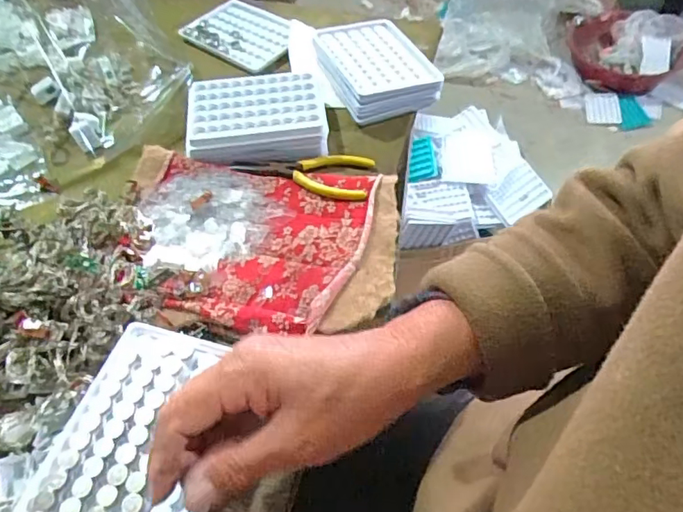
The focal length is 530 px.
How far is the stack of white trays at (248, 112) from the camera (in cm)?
50.6
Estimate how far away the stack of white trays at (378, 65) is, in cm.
55.4
